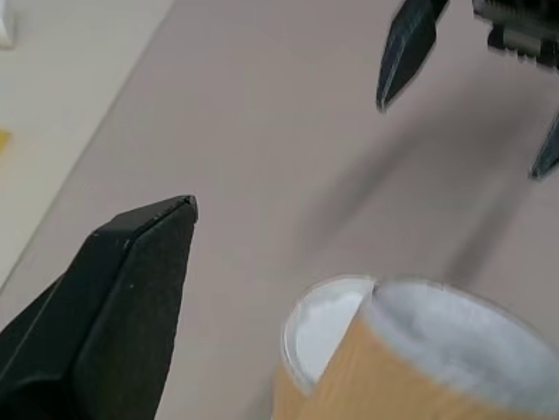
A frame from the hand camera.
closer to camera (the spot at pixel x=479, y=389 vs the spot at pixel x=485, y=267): The spot at pixel x=479, y=389
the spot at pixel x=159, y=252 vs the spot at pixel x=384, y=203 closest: The spot at pixel x=159, y=252
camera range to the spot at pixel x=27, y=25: 21.3 inches
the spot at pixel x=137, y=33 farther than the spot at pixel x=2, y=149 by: 4.5 inches
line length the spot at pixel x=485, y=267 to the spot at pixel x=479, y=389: 8.3 inches
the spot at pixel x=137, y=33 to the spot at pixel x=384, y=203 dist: 11.9 inches
